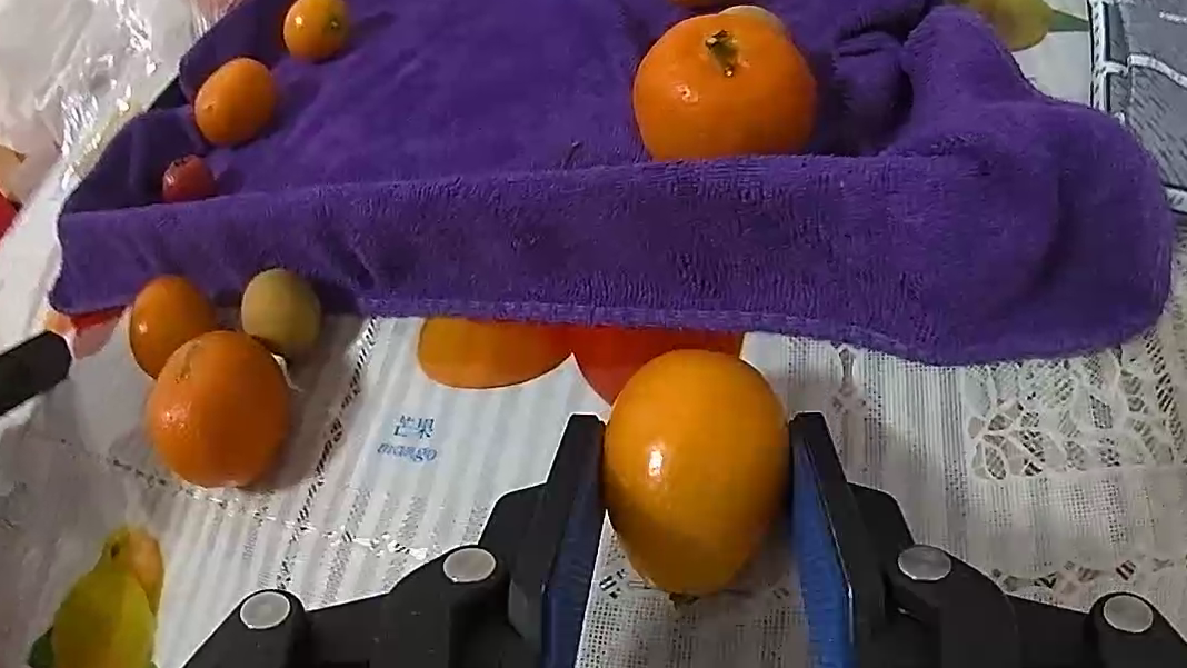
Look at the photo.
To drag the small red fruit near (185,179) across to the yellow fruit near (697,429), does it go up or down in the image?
down

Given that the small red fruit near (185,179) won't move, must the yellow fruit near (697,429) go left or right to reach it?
left

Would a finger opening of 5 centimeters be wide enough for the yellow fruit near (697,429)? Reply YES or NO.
YES

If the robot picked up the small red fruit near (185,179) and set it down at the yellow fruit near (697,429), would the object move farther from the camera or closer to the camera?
closer

